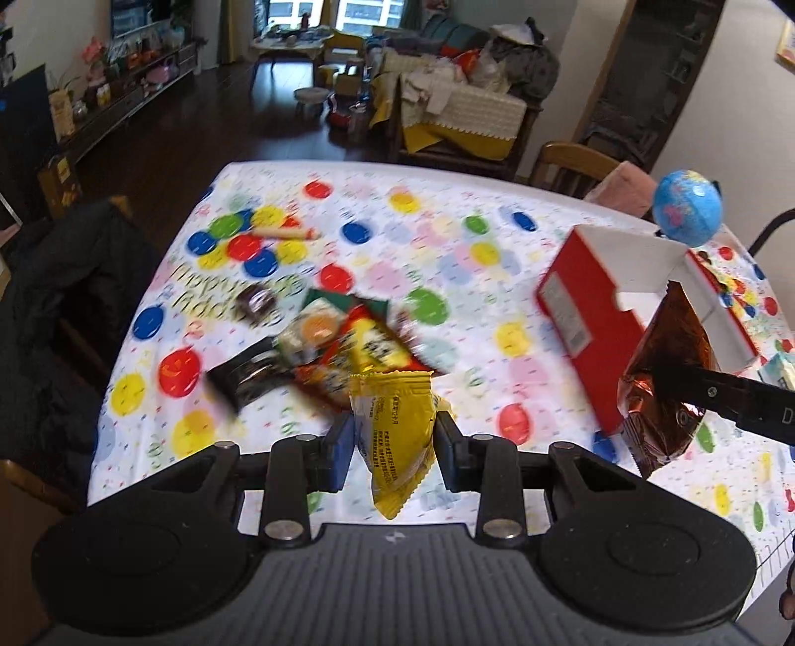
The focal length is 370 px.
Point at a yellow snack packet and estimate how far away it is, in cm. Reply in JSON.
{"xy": [396, 407], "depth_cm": 12.8}
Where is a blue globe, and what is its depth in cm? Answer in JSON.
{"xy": [685, 207], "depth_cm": 43.6}
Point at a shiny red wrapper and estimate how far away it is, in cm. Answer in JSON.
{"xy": [658, 429], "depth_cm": 15.9}
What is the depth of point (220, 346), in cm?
32.3
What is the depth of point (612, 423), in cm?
32.5
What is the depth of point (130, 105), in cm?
192.7
